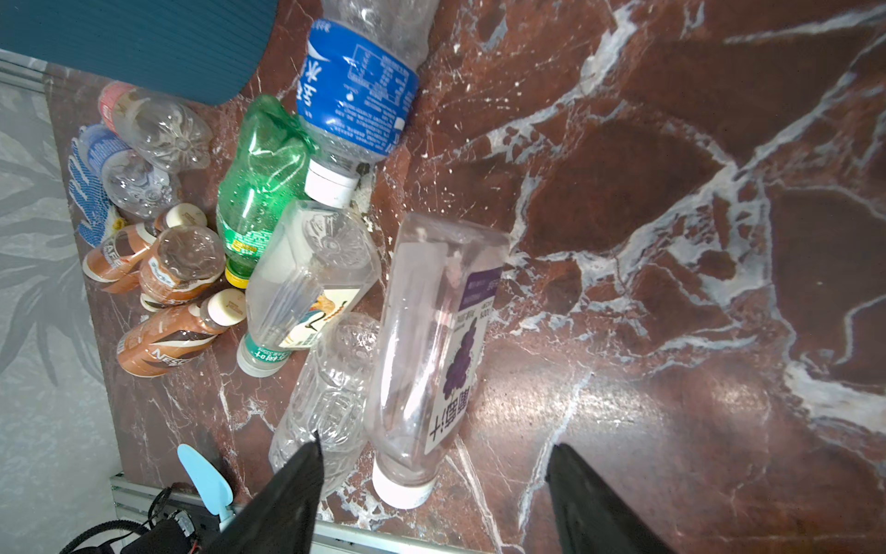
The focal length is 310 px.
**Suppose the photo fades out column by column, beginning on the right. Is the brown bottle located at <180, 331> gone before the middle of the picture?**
No

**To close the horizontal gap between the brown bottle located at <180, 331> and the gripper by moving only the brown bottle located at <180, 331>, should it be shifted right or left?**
Right

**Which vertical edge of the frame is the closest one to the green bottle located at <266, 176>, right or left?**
Left

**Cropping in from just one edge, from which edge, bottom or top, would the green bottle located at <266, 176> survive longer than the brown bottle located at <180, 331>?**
Bottom

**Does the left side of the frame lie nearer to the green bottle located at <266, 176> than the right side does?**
Yes

